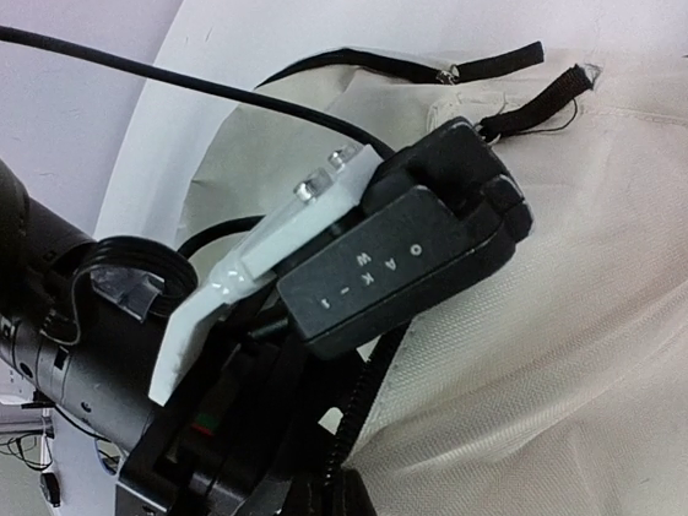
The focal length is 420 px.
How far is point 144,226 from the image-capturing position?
542 millimetres

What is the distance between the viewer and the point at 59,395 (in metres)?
0.109

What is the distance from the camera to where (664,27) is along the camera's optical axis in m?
0.209

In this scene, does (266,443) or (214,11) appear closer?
(266,443)

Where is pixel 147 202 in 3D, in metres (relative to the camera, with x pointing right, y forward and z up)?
(-0.274, 0.547, 0.079)

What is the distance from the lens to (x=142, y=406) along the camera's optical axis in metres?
0.107

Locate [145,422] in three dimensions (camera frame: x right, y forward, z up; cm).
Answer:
(-5.7, 10.6, -4.7)

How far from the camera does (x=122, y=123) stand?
0.640 metres

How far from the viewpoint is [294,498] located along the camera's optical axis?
0.077 metres

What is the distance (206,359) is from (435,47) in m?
0.311

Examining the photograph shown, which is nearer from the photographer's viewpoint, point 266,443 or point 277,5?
point 266,443

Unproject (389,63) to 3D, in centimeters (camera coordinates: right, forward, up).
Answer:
(2.7, 22.7, 11.3)

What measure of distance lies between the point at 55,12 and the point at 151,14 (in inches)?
6.71

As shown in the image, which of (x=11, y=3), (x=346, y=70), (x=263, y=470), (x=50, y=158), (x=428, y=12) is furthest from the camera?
(x=50, y=158)

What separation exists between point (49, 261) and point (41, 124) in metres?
0.609

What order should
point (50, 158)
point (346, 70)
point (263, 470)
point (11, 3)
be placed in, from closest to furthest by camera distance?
point (263, 470) < point (346, 70) < point (11, 3) < point (50, 158)

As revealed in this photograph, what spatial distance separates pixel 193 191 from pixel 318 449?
0.687ft

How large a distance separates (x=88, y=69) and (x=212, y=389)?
68.2 centimetres

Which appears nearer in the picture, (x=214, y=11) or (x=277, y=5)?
(x=277, y=5)

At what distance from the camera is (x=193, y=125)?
50.4 centimetres

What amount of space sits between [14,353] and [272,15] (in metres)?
0.467

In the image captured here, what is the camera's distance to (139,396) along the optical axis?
108 millimetres

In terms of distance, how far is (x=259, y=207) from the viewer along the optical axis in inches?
10.19
